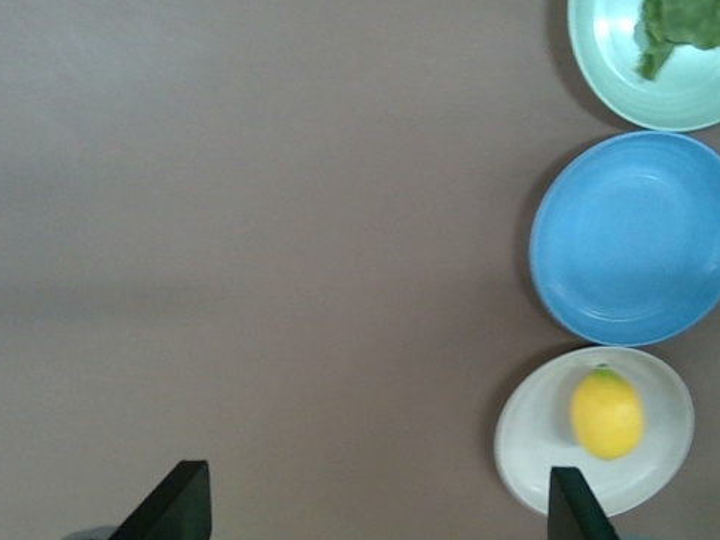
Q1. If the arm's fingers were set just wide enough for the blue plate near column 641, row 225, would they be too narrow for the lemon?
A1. No

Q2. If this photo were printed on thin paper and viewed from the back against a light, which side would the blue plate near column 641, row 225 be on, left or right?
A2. Left

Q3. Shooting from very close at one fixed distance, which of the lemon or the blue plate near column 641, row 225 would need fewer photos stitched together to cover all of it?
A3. The lemon

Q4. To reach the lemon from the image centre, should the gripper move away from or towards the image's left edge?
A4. Away from

